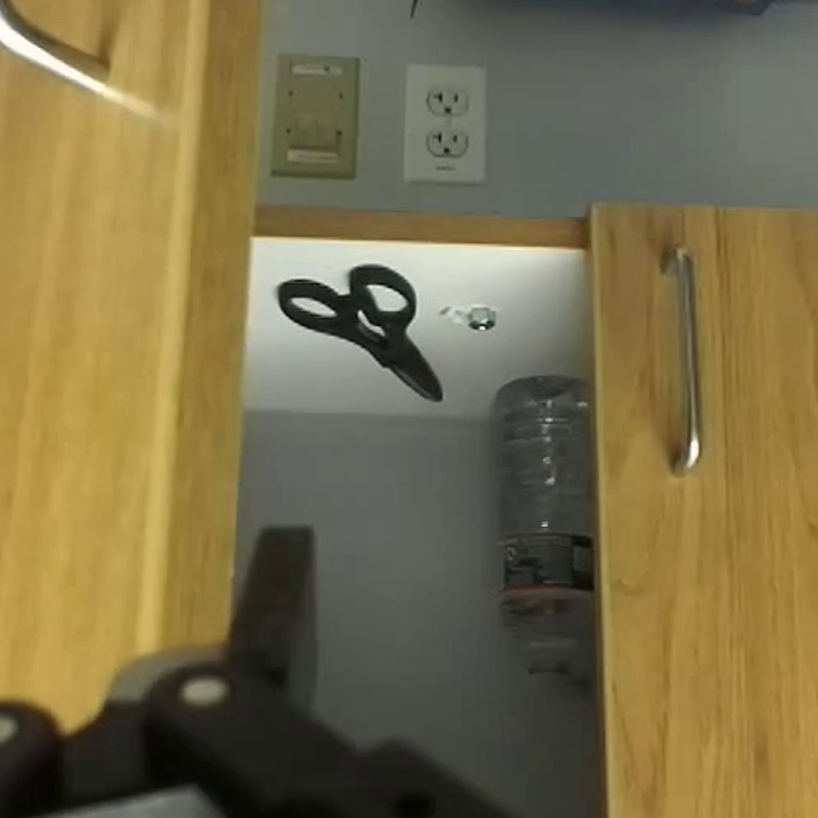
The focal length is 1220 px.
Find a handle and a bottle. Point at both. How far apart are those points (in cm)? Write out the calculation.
Handle: pixel (679, 264), depth ≈ 58.3 cm
Bottle: pixel (538, 404), depth ≈ 79.1 cm
Offset in the image plane ≈ 7.9 cm
Depth offset = 79.1 − 58.3 = 20.8 cm
Straight-line distance = √(offset in the image plane² + depth offset²) = √(7.9² + 20.8²) = 22.2 cm
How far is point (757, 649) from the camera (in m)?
0.533
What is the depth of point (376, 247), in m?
0.623
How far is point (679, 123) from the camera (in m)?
1.027
